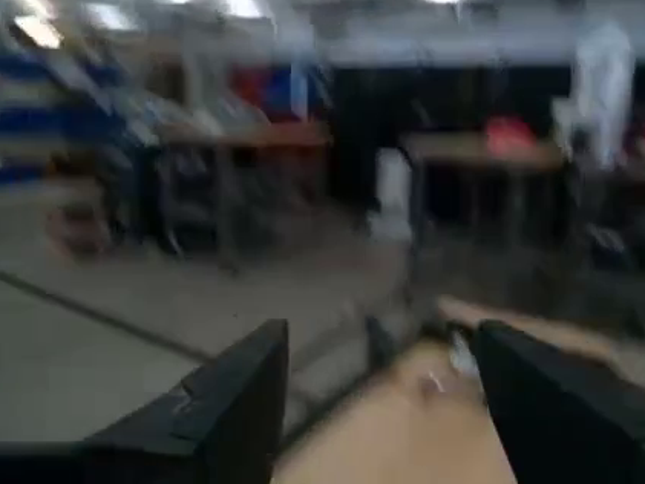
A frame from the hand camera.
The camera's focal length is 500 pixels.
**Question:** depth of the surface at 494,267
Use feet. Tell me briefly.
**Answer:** The surface at 494,267 sits about 10.3 feet away.

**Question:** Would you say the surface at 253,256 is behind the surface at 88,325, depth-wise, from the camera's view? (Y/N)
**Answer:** Y.

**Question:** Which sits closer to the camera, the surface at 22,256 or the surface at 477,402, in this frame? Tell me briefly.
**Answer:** Looks like the surface at 477,402.

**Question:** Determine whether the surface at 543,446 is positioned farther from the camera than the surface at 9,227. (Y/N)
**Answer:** N.

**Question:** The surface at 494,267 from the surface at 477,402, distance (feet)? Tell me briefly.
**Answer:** About 8.9 feet apart.

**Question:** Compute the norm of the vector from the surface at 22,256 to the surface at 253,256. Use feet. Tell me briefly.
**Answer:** approx 5.0 feet

